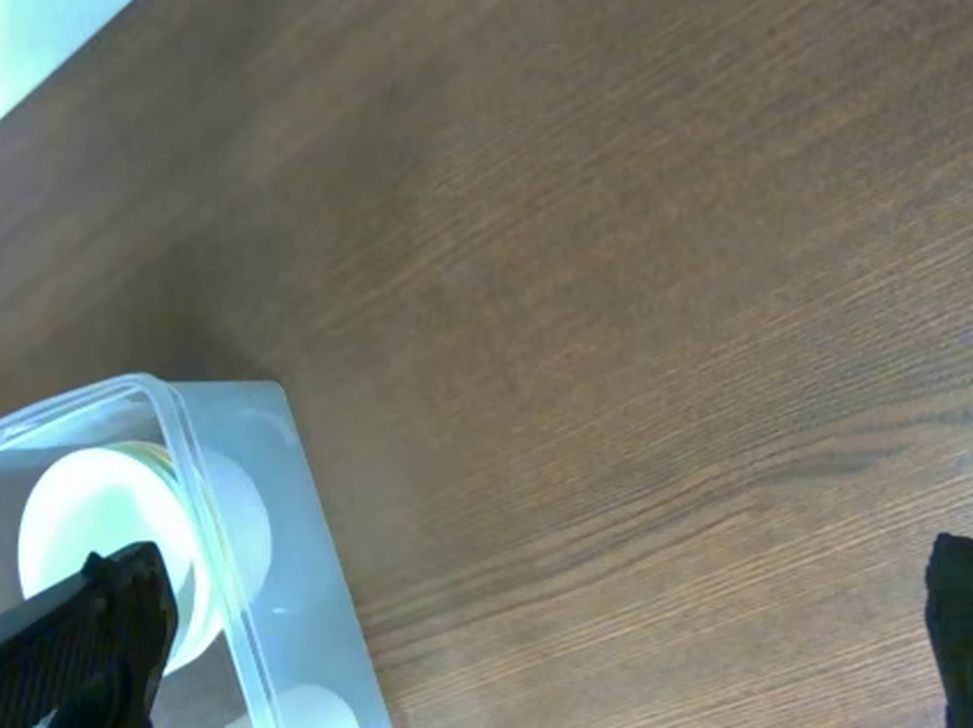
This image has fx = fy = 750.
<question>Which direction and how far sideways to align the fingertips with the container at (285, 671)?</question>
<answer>Around 11.1 cm to the left.</answer>
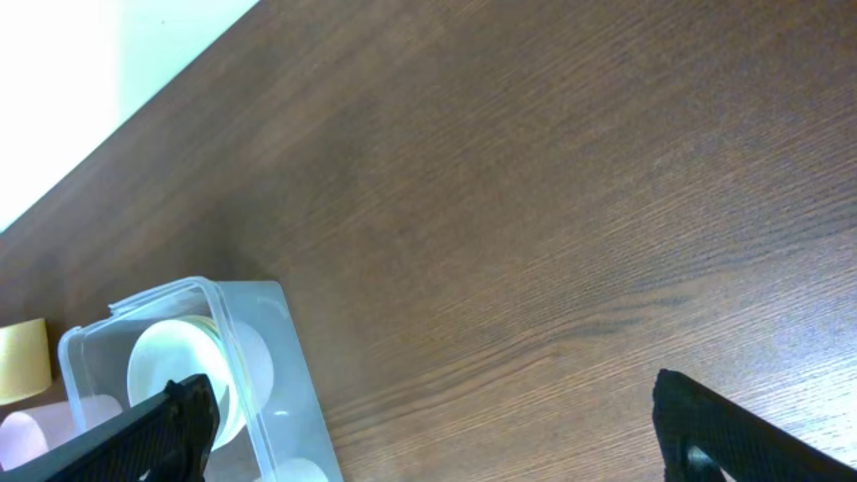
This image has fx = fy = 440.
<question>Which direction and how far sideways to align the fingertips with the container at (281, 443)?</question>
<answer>Around 11.2 cm to the left.</answer>
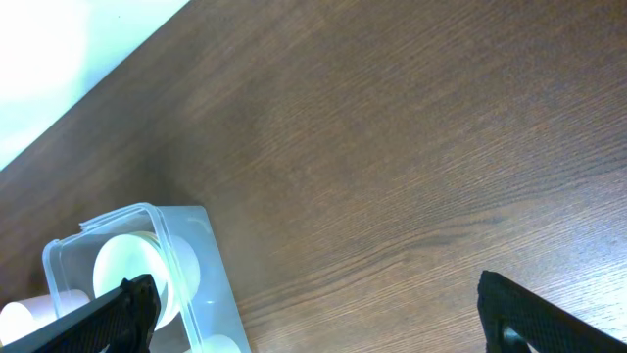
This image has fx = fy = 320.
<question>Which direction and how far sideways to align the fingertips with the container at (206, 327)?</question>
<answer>Around 11.1 cm to the left.</answer>
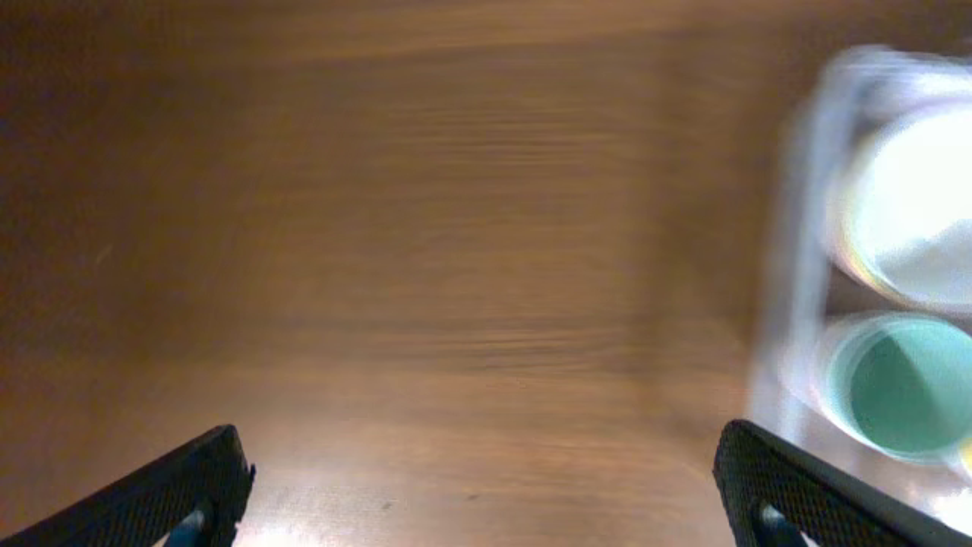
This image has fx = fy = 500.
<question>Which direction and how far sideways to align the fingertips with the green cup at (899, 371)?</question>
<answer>Around 24.5 cm to the right.</answer>
